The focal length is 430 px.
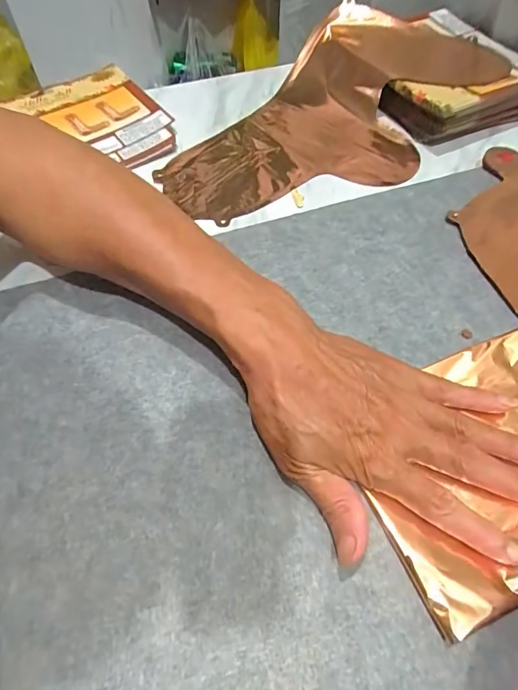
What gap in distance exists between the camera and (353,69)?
1.580 ft

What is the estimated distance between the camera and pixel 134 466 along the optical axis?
26.2cm

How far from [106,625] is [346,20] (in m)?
0.617

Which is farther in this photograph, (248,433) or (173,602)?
(248,433)

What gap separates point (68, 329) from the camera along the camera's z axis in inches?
12.41

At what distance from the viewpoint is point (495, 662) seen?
20.9 cm

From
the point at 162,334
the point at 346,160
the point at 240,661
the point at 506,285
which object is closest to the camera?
the point at 240,661

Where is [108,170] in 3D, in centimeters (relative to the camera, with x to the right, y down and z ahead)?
(-9.9, -11.5, 27.8)

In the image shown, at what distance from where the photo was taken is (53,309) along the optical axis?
326 mm

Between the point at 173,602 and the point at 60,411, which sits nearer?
the point at 173,602

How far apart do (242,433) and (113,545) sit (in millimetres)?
95

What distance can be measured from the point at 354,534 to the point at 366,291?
7.17 inches

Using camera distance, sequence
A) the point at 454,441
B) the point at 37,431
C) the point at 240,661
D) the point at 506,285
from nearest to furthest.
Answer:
1. the point at 240,661
2. the point at 454,441
3. the point at 37,431
4. the point at 506,285

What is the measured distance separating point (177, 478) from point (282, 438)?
7.0 centimetres

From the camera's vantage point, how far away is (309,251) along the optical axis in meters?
0.353

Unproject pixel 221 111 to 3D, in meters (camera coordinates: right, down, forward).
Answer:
(-0.044, -0.272, 0.490)

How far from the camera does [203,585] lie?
0.228 m

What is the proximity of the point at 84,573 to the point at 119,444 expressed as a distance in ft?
0.232

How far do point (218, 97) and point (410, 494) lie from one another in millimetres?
479

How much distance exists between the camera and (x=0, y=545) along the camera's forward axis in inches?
9.34

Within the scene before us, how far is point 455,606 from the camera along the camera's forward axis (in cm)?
21.3

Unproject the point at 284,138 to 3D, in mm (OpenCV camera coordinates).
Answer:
(27, -218, 444)

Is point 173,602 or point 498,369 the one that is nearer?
point 173,602
